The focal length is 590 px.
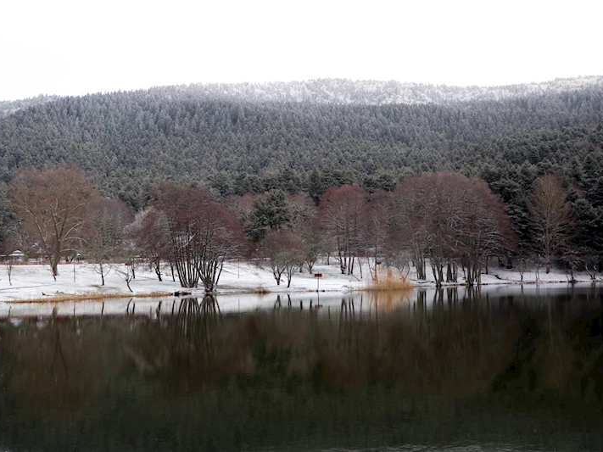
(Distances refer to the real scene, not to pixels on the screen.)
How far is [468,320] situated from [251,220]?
42.3 metres

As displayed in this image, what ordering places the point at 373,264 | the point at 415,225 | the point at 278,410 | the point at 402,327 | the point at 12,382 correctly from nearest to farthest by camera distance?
the point at 278,410, the point at 12,382, the point at 402,327, the point at 415,225, the point at 373,264

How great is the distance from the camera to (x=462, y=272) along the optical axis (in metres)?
70.1

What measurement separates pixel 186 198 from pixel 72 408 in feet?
120

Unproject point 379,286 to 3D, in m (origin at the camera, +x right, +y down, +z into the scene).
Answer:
(6.87, 5.30, 52.19)

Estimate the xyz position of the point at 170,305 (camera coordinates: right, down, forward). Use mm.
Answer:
(-8664, 5290, 39337)

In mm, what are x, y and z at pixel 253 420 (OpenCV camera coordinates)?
(-1006, 4043, 12343)

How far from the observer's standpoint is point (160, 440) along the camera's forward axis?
36.4ft

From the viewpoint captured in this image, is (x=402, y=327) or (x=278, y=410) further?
(x=402, y=327)

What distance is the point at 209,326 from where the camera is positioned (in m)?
27.7

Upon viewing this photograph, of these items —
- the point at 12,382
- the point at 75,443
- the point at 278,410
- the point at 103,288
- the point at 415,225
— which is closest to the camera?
the point at 75,443

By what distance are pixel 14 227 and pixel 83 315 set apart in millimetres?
48486

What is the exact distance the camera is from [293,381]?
1589 centimetres

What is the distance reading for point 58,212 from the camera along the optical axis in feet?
162

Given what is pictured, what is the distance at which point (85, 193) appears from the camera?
52705 millimetres

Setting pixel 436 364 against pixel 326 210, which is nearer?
pixel 436 364

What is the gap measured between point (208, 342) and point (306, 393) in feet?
30.1

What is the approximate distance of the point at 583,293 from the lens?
46015 millimetres

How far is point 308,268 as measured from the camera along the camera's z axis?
66188 millimetres

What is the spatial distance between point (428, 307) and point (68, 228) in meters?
35.9

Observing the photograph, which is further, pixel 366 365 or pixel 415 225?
pixel 415 225

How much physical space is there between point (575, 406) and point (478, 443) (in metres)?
3.70

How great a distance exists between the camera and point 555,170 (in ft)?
248
